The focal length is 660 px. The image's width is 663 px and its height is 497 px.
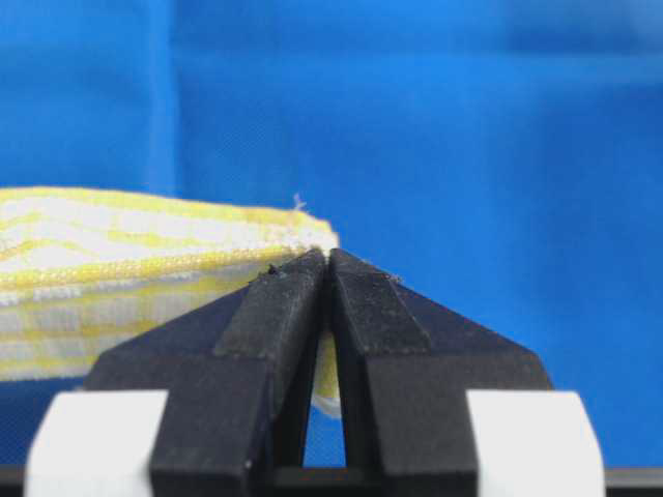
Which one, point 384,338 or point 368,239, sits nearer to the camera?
point 384,338

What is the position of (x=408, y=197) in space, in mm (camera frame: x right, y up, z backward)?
(35, 19, -260)

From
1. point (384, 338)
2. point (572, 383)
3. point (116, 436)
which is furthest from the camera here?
point (572, 383)

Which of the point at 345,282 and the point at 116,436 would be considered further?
the point at 345,282

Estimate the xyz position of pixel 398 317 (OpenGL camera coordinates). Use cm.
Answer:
(1.2, -1.1, -9.8)

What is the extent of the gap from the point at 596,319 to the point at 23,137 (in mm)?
226

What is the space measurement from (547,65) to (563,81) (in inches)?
0.40

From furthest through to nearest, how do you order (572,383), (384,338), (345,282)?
1. (572,383)
2. (345,282)
3. (384,338)

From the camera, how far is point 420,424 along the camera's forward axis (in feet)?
0.23

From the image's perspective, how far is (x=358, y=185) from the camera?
25.8 centimetres

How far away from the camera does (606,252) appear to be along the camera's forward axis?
267 millimetres

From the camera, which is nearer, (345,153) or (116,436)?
(116,436)

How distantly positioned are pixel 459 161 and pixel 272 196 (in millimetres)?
80

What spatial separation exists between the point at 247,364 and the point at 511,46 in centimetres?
26.6

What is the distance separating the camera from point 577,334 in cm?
24.9

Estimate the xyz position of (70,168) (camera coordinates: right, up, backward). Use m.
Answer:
(-0.091, 0.028, -0.240)

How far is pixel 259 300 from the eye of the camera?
0.354 feet

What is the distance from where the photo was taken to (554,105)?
0.29 m

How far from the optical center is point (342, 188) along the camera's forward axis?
256 millimetres

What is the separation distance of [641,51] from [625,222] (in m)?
0.10

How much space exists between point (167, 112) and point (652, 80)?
22.4 cm

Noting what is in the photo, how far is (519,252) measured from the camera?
259 millimetres

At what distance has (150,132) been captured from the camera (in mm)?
252
